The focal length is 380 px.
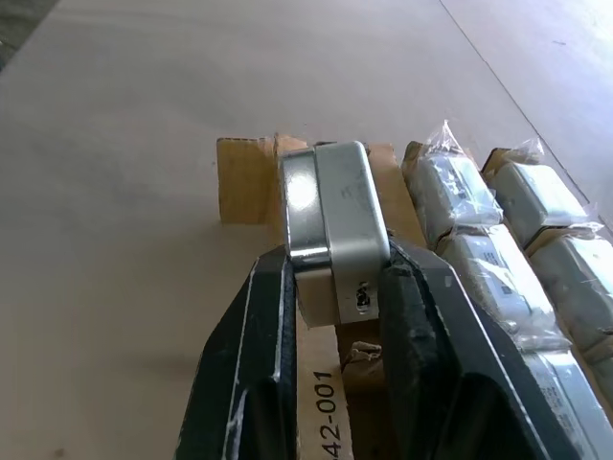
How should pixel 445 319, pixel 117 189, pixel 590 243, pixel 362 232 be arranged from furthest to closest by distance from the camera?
1. pixel 117 189
2. pixel 590 243
3. pixel 362 232
4. pixel 445 319

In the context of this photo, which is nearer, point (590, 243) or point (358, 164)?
point (358, 164)

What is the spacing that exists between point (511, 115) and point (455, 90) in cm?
4.5

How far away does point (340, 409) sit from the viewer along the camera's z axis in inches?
4.03

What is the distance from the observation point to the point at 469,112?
10.69 inches

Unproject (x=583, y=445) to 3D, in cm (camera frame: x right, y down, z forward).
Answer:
(7.2, 5.5, 9.6)

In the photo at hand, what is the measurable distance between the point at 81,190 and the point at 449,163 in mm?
170

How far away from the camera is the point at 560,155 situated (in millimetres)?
249

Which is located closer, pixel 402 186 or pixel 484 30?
pixel 402 186

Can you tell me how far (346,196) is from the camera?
9.2cm

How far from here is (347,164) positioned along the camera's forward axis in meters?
0.098

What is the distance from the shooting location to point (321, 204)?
0.302 ft

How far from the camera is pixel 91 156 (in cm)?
19.8

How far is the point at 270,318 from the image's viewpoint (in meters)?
0.066

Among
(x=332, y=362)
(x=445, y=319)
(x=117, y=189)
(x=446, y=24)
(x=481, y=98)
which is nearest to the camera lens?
(x=445, y=319)

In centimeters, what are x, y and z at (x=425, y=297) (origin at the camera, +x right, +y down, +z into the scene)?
(2.2, 1.2, 6.8)

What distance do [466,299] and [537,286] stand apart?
0.256 feet

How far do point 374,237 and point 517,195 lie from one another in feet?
0.386

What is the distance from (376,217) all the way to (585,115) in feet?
0.960

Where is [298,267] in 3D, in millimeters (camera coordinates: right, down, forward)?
(-1, 9, 86)

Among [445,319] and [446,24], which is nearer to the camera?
[445,319]

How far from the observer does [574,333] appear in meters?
0.134

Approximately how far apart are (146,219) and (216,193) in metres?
0.036
